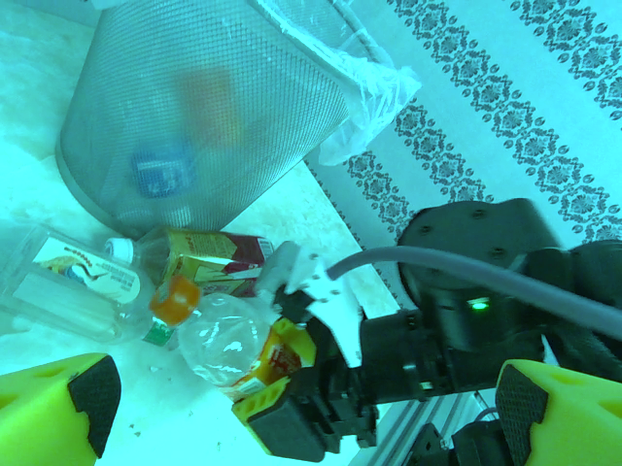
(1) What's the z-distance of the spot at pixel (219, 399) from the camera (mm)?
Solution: 372mm.
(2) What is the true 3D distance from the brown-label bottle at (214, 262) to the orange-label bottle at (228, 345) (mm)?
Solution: approx 147mm
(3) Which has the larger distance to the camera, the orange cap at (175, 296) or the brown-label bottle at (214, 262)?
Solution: The brown-label bottle is farther.
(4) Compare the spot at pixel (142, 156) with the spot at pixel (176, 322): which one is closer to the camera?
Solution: The spot at pixel (176, 322) is closer to the camera.
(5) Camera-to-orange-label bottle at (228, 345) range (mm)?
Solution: 251mm, roughly.
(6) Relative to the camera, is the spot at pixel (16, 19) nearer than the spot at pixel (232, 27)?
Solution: No.
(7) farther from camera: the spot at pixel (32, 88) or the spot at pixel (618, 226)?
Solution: The spot at pixel (618, 226) lies farther out.
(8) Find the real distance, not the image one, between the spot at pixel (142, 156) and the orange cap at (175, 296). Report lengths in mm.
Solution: Straight line: 167mm.
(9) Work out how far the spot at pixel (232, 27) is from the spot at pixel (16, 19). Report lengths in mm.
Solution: Around 403mm.
